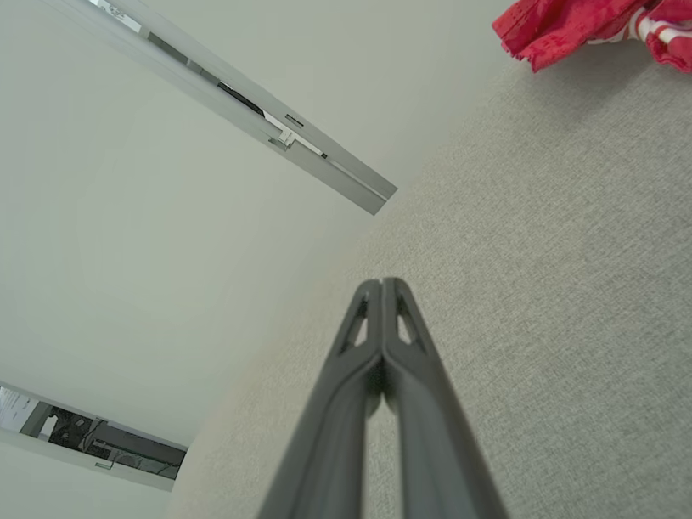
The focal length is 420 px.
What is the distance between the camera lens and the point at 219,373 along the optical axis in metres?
1.136

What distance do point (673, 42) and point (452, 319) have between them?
0.189m

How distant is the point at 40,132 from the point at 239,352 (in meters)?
0.632

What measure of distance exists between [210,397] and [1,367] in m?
0.541

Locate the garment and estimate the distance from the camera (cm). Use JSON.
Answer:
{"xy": [639, 0], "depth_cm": 20.9}

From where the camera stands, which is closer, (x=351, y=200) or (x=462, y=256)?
(x=462, y=256)

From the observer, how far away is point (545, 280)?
0.725ft

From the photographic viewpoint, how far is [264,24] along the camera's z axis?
0.662 meters

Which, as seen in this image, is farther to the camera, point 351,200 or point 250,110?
point 351,200

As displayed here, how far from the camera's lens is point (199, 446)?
0.660m

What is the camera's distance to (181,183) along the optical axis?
82.1 centimetres

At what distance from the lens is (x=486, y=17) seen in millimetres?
647

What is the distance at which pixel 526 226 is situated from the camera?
9.94 inches

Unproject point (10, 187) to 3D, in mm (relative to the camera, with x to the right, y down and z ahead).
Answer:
(-648, -140, 824)

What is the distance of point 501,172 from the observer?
12.04 inches

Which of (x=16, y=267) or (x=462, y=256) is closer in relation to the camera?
(x=462, y=256)

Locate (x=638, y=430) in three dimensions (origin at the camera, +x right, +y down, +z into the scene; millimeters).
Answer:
(113, 66, 154)

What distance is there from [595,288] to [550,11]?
0.159 m
